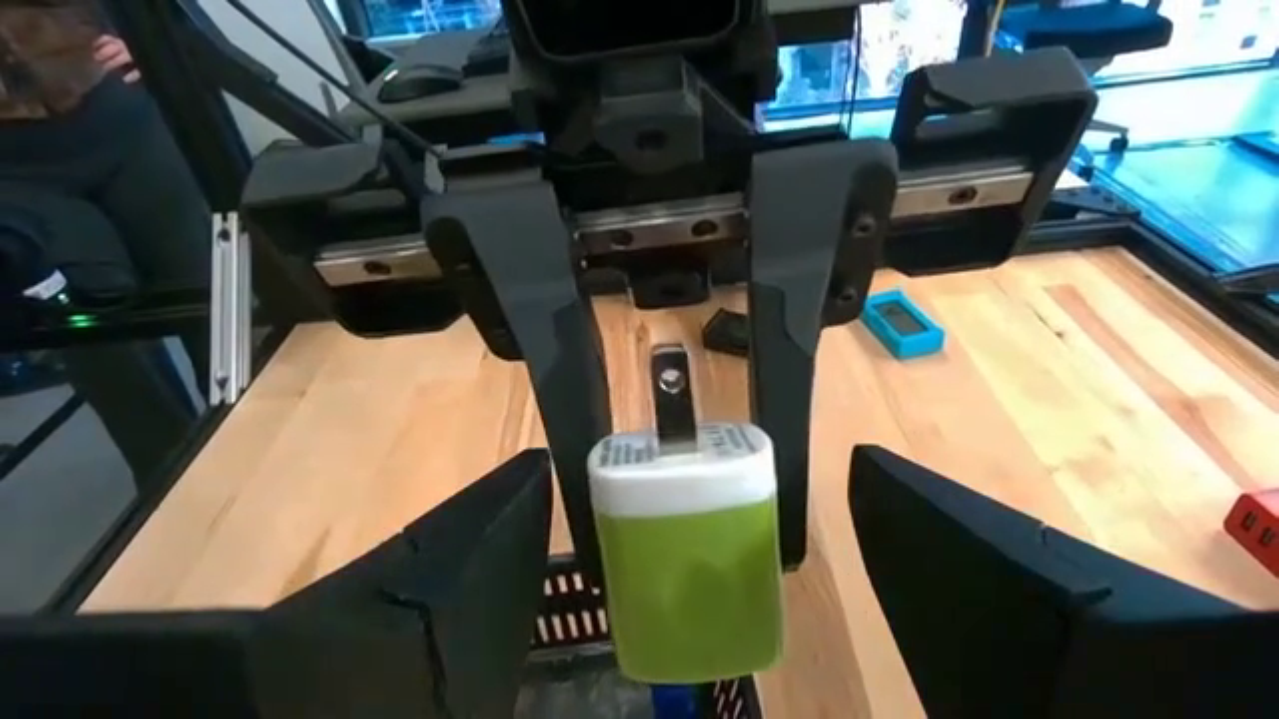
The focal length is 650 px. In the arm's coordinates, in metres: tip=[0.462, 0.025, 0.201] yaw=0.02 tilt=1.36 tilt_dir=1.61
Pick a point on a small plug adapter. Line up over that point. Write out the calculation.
Small plug adapter: pixel (682, 550)
Going straight down, the gripper lands at: (715, 469)
Gap right in the image ≈ -0.005 m
Gap up in the image ≈ -0.021 m
Image right, in the arm's axes = (cos(yaw), sin(yaw)) = (cos(0.02), sin(0.02)) = (1.000, 0.020)
Image up, in the arm's axes = (-sin(yaw), cos(yaw)) = (-0.020, 1.000)
Move = gap right × image right + gap up × image up = -0.005 × (1.000, 0.020) + (-0.021) × (-0.020, 1.000) = (-0.005, -0.021) m
New position = tip + move = (0.462, 0.025) + (-0.005, -0.021) = (0.457, 0.004) m
Distance to move = √((-0.005)² + (-0.021)²) = 0.022 m
Lined up to begin with (within 0.02 m)? 0.022 ≥ 0.02, so no
